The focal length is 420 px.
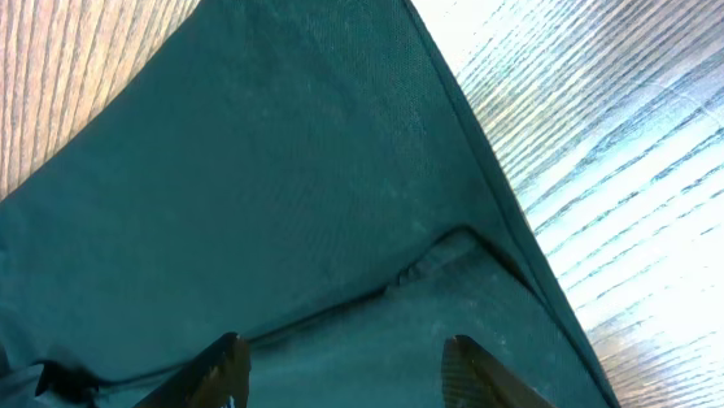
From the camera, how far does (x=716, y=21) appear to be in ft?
0.463

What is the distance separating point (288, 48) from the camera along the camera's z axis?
7.47 inches

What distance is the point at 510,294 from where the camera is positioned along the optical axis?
0.208 metres

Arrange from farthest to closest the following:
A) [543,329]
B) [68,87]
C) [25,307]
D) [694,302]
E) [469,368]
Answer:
[25,307] → [68,87] → [543,329] → [694,302] → [469,368]

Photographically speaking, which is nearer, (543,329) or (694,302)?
(694,302)

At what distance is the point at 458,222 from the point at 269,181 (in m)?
0.101

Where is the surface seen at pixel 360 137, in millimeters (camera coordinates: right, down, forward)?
(-1, -31, 198)

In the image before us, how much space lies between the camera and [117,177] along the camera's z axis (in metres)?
0.263

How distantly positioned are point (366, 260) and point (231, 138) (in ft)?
0.320

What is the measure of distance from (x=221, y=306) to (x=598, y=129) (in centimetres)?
24.3

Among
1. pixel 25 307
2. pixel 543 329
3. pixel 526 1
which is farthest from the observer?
pixel 25 307

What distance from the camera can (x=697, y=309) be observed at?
18.4 cm

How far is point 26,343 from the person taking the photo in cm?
41.2

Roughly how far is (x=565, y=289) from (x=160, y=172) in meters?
0.230

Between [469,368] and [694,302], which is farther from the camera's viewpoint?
[694,302]

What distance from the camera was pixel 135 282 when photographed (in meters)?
0.306

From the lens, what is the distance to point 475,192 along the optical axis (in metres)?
0.192

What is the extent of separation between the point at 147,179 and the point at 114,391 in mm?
257

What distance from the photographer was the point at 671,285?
183 millimetres

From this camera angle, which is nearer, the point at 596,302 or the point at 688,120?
the point at 688,120

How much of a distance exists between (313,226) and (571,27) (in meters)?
0.148

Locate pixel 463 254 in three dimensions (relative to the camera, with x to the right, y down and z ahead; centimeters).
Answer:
(4.9, 2.4, 20.8)

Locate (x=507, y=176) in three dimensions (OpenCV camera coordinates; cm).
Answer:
(6.3, -1.2, 18.5)
